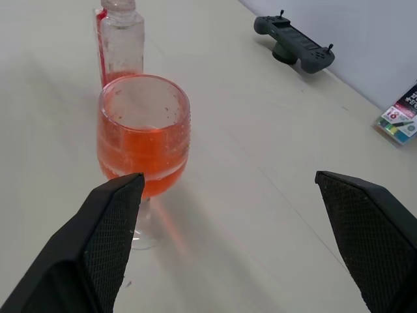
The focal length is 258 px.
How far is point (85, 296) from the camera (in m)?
0.058
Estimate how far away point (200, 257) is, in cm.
27.5
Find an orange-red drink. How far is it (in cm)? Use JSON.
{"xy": [141, 154], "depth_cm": 17.1}
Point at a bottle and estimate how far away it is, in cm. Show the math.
Position in the image: (120, 45)
Edges: (97, 43), (144, 39)
Size in the image = √((144 − 97)² + (43 − 39)²) = 47 px
Actual size ≈ 5.4 cm
Distance = focal length × actual size / size in the image = 258 × 5.4 / 47 = 29.6 cm
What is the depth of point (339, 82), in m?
0.614
